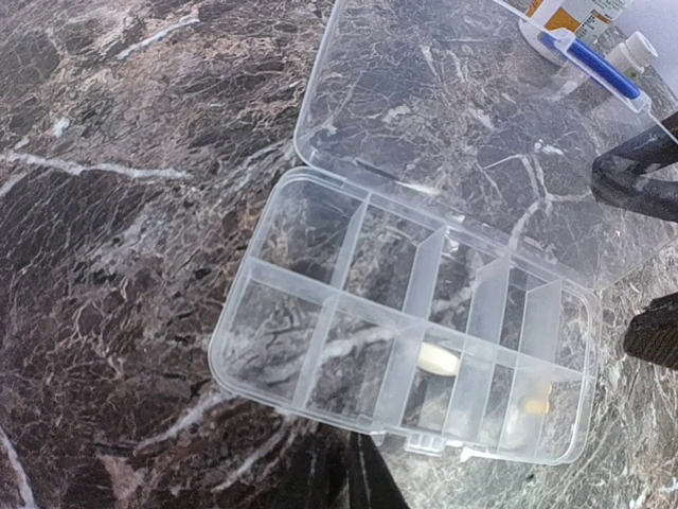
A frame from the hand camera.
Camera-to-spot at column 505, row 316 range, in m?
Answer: 0.12
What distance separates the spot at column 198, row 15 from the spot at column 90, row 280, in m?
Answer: 0.13
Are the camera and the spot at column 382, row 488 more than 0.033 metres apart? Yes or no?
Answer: yes
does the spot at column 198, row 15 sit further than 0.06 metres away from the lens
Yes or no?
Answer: yes
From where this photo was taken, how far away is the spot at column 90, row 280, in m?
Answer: 0.10
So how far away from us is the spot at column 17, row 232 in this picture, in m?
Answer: 0.09
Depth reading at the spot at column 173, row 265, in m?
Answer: 0.10
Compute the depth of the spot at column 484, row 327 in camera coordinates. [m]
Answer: 0.12
